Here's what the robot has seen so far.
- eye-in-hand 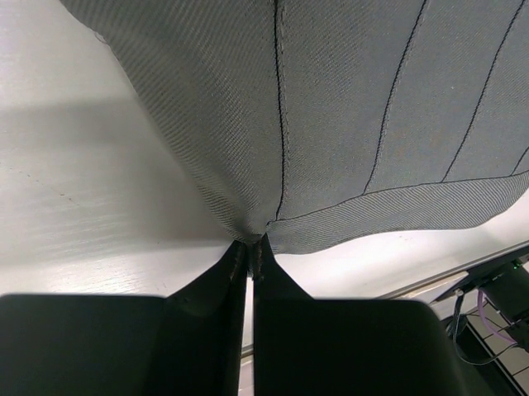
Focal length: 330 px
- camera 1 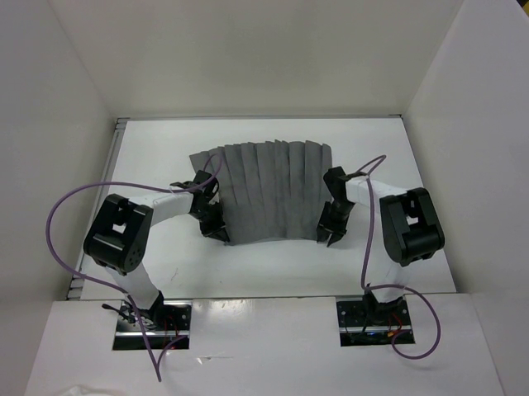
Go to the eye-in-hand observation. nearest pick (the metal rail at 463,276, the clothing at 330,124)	clothing
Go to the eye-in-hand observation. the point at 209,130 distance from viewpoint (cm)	10
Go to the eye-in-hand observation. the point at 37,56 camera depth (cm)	7
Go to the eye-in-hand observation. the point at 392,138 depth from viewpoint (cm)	14
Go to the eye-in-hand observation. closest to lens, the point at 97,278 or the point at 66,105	point at 66,105
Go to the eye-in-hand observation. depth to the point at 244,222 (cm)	14
